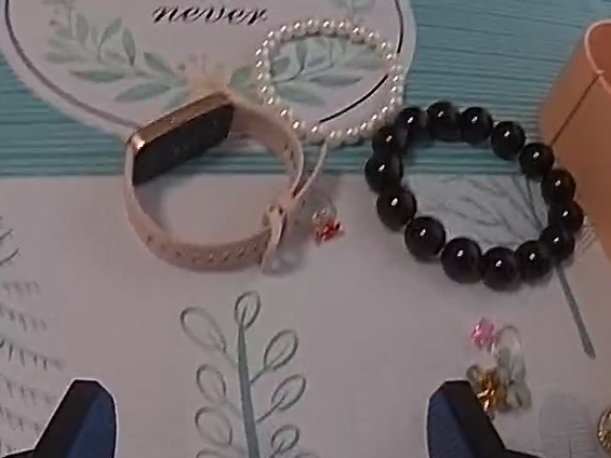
**Starting at the middle of the photo, does the path to the pink watch head away from or towards the left border?**
towards

**If the camera rolled a full turn around its lens axis, which side of the image would the pink watch be on, left or right?**
left

